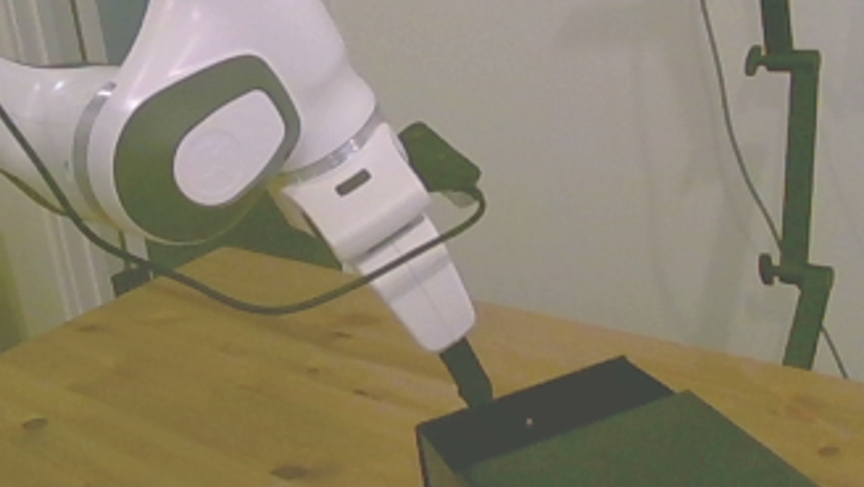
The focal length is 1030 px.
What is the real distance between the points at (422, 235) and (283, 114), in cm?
10.6
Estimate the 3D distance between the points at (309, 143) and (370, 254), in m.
0.072
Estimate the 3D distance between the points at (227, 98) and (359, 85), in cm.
10.8
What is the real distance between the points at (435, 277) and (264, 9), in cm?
17.9
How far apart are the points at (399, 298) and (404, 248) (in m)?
0.028
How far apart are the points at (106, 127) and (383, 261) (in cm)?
16.9
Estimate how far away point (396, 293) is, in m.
0.582
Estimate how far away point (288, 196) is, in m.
0.612
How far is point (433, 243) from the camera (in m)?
0.585
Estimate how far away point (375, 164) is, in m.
0.602
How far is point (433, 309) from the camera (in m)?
0.590
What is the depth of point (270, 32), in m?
0.566
